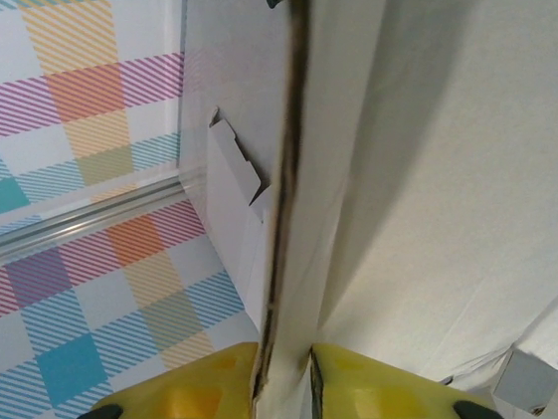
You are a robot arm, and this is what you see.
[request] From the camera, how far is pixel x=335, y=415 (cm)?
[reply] About 6.1 centimetres
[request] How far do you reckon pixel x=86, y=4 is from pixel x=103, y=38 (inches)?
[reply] About 1.9 inches
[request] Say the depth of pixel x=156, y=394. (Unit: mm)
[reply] About 67 millimetres
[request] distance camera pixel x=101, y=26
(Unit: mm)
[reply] About 442 millimetres
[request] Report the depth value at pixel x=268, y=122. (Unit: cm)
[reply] About 37.9 centimetres
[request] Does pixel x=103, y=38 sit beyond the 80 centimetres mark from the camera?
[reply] No
